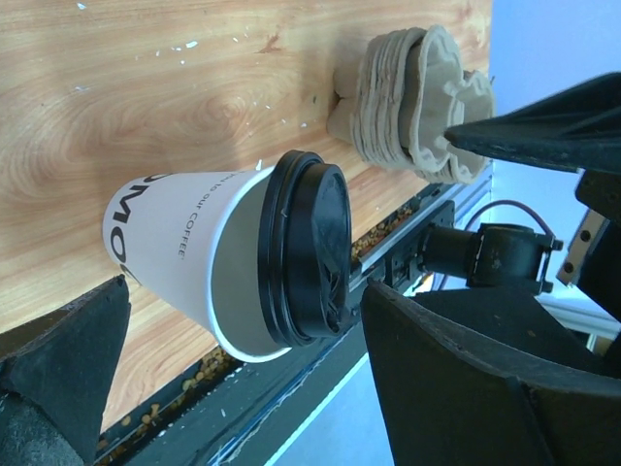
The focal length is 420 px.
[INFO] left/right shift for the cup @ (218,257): left by 1 cm
